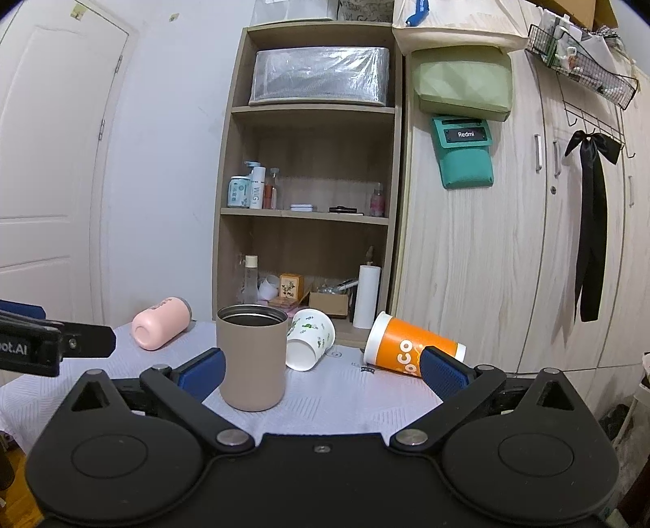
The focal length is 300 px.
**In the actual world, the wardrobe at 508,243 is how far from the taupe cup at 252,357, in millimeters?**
663 mm

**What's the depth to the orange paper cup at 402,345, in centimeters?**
40 cm

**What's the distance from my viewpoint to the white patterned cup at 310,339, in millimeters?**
408 mm

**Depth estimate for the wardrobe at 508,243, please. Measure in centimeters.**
65 cm

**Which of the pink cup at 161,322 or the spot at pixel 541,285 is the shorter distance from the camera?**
the pink cup at 161,322

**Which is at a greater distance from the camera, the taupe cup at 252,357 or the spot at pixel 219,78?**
the spot at pixel 219,78

